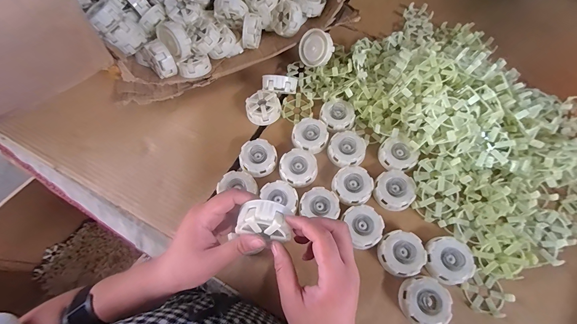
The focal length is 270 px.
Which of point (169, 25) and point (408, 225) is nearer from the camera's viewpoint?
point (408, 225)

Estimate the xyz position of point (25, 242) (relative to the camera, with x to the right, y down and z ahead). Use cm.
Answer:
(-91.6, 28.0, 93.4)

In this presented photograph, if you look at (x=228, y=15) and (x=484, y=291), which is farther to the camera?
(x=228, y=15)

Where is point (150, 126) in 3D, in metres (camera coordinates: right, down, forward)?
(-0.258, -0.067, 0.502)

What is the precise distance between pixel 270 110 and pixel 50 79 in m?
0.318

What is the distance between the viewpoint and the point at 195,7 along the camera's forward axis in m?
0.491

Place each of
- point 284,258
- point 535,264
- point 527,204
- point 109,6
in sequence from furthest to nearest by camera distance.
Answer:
point 109,6
point 527,204
point 535,264
point 284,258

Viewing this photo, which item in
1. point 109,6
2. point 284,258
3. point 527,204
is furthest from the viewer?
point 109,6

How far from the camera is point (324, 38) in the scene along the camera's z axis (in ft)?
1.538

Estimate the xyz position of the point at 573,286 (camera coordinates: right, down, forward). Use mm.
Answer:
(385, 168, 362)

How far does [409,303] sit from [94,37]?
0.595m

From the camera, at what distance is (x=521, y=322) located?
1.126 ft

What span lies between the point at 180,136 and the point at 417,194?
40.8cm

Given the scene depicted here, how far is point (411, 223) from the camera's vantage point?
404 millimetres

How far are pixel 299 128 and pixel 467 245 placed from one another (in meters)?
0.304

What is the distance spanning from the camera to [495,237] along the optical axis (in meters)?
0.357

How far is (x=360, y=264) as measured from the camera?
386 mm

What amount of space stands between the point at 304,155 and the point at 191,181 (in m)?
0.190

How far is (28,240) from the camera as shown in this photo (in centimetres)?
93.7

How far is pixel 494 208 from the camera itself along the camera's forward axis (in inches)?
15.05

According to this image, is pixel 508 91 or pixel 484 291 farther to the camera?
pixel 508 91

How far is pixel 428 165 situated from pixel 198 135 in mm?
387

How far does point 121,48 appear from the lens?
473 millimetres
